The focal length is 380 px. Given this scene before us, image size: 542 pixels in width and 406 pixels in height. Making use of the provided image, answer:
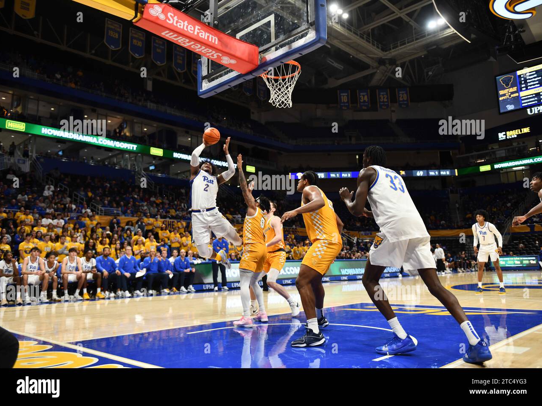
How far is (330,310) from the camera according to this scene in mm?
6713

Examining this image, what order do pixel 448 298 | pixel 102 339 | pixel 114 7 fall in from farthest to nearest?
pixel 114 7, pixel 102 339, pixel 448 298

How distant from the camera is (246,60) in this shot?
6.46m

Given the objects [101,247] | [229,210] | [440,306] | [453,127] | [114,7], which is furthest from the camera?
[453,127]

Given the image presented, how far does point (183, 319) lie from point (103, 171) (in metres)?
21.0

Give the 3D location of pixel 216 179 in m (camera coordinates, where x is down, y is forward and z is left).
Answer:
(-0.38, 6.25, 0.88)

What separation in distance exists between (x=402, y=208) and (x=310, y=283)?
4.34 ft

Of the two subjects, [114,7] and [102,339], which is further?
[114,7]

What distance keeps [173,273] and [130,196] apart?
37.4ft

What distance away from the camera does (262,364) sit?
3.09 meters

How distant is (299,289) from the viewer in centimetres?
420

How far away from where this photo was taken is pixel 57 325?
17.6 ft

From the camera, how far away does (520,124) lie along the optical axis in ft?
104

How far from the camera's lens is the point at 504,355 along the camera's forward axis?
10.5ft

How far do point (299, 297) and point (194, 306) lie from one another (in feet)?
9.03

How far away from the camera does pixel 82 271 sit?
9.98 metres

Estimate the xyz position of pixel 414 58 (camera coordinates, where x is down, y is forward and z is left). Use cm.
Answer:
(-1180, 3133, -1169)

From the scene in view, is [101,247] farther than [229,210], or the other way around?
[229,210]

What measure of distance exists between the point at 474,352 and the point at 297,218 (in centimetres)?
2709

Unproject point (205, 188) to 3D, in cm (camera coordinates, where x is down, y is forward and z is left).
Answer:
(-23, 606, 104)

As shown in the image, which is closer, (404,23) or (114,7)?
(114,7)

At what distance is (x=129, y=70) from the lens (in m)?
28.0
